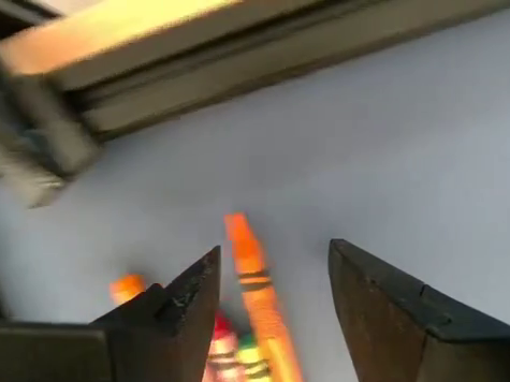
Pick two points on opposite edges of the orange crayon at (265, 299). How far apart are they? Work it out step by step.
Physical span ≈ 1.1 cm
Opposite edges: (246, 306), (276, 296)
Span in pixels = sqrt((276 - 246)^2 + (306 - 296)^2) = 32 px
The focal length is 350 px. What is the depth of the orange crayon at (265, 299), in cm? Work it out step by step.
Distance from the camera = focal length * physical span / span in pixels = 350 * 1.1 / 32 = 12.0 cm
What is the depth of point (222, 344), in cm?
11.6
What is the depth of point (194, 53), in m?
0.092
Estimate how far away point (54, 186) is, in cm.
9.3
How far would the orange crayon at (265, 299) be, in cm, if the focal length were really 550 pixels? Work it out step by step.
Distance from the camera = focal length * physical span / span in pixels = 550 * 1.1 / 32 = 18.9 cm
